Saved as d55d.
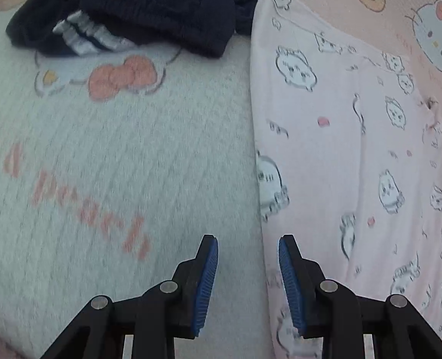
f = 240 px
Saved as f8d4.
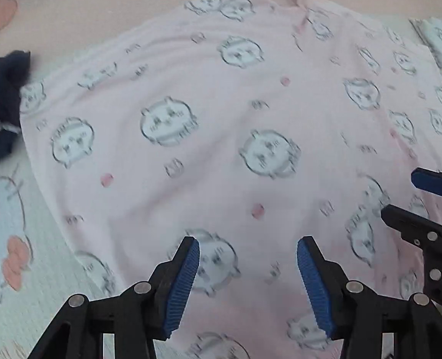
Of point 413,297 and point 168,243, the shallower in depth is point 413,297.
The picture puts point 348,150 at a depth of 7.7 inches.
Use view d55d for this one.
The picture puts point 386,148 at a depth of 8.1 inches.
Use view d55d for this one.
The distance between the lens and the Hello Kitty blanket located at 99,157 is 5.3 inches.
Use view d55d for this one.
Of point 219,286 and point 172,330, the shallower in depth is point 172,330.
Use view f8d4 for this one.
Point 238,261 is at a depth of 6.5 inches.
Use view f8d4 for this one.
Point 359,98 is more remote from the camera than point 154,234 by 1.9 inches.
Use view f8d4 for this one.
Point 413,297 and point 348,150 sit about 6.4 inches from each other.
